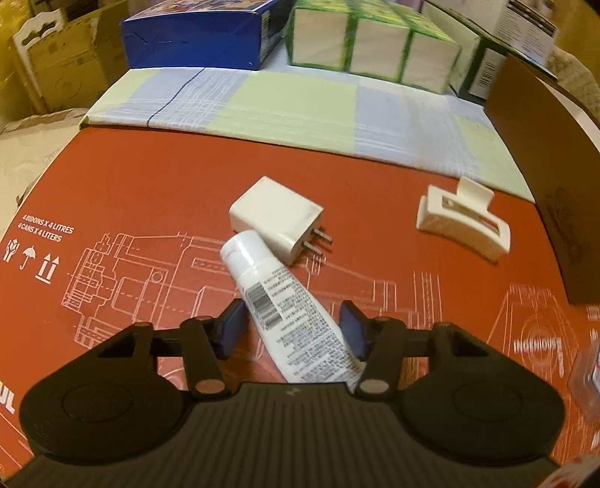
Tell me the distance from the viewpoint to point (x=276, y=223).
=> Approx. 17.3 cm
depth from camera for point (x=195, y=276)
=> Approx. 17.8 cm
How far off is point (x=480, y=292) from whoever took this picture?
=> Approx. 18.5 cm
